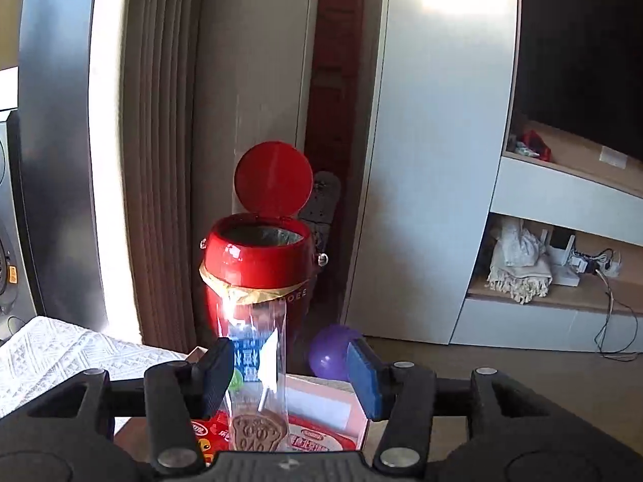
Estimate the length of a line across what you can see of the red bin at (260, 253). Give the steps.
Actual size ≈ 22.9 cm
Opposite edges: (209, 233), (314, 248)
Size in pixels = √((314 − 209)² + (248 − 233)²) = 106 px
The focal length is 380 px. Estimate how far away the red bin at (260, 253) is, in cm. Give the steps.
Distance = focal length × actual size ÷ size in pixels = 380 × 22.9 ÷ 106 = 82.1 cm
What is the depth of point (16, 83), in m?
0.74
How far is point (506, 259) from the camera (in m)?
1.27
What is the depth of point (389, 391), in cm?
9.3
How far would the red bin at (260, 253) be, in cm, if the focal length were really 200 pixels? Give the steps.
Distance = focal length × actual size ÷ size in pixels = 200 × 22.9 ÷ 106 = 43.2 cm
